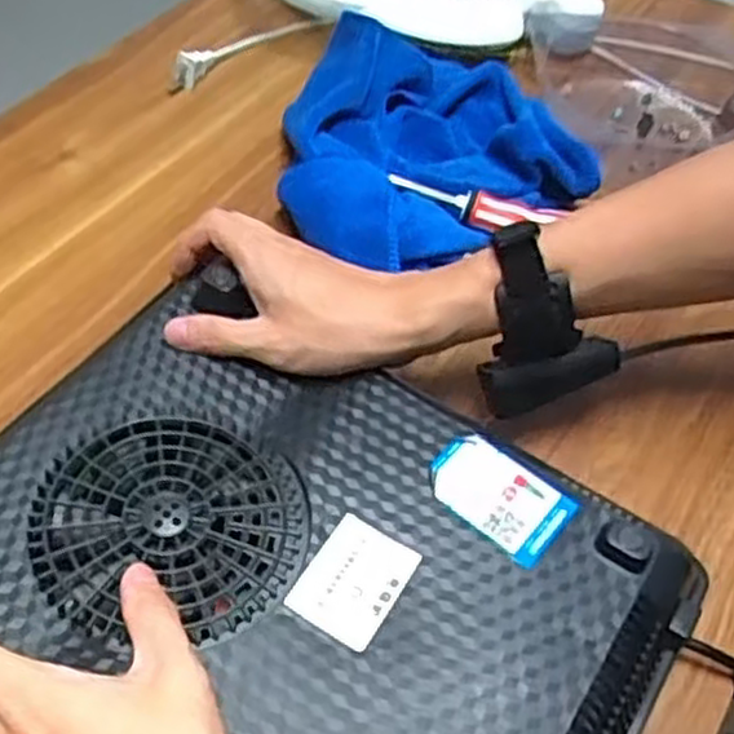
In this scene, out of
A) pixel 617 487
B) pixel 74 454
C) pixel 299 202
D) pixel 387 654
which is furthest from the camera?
pixel 299 202

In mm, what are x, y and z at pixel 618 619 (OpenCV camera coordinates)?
(111, 112, 415)

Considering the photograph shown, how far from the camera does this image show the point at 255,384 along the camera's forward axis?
1.601 feet

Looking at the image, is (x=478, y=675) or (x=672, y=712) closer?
(x=478, y=675)

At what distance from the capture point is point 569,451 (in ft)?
1.769

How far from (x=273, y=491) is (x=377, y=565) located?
0.062m

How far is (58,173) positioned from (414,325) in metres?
0.328

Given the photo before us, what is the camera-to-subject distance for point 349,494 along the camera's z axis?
437mm

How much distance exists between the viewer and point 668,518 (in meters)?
0.521

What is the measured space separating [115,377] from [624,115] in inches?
18.90

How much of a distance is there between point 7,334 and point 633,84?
0.528 metres

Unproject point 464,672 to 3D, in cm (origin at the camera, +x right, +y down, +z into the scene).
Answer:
(4.1, 13.0, 39.1)

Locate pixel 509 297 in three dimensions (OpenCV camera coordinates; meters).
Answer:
(0.068, -0.033, 0.455)

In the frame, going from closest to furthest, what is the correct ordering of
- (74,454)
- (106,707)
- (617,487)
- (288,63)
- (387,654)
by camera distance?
(106,707) → (387,654) → (74,454) → (617,487) → (288,63)

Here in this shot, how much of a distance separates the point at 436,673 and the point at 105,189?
1.372ft

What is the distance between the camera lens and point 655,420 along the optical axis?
56.1 cm

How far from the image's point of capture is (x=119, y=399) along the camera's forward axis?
472mm

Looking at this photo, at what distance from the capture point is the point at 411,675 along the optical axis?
38.7 centimetres

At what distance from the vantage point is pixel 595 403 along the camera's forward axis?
56.3 cm

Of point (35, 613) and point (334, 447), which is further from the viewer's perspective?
point (334, 447)

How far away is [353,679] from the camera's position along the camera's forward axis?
1.256ft

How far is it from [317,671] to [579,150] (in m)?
0.409

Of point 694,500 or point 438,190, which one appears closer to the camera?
point 694,500
